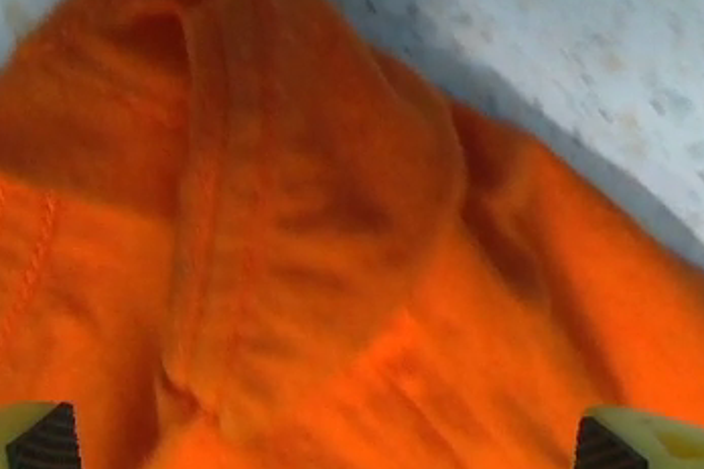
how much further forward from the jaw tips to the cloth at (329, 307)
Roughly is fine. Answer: About 2 centimeters along the axis.
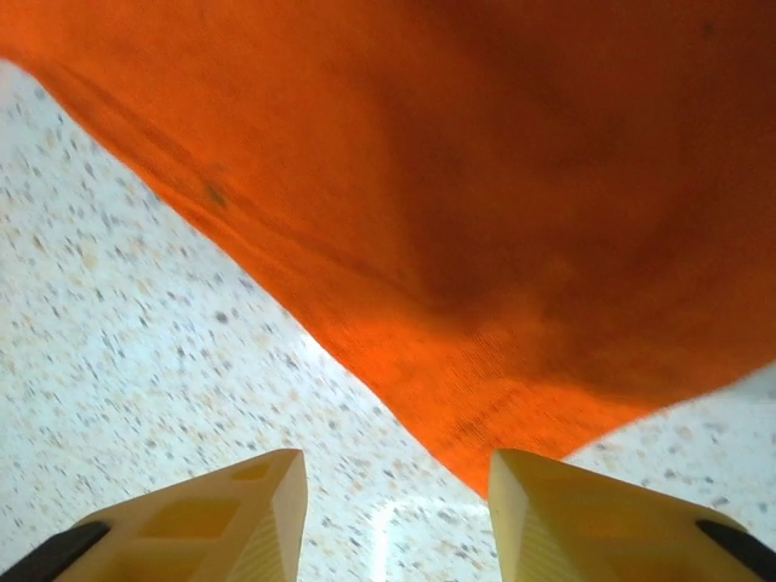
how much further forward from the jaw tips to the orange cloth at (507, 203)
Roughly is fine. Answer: About 3 centimeters along the axis.
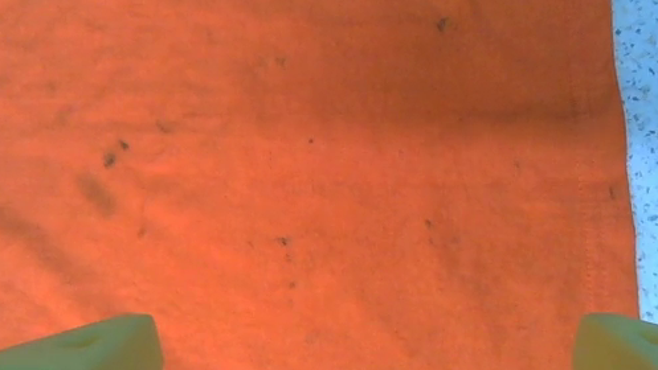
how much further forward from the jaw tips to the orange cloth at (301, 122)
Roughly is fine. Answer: About 15 centimeters along the axis.
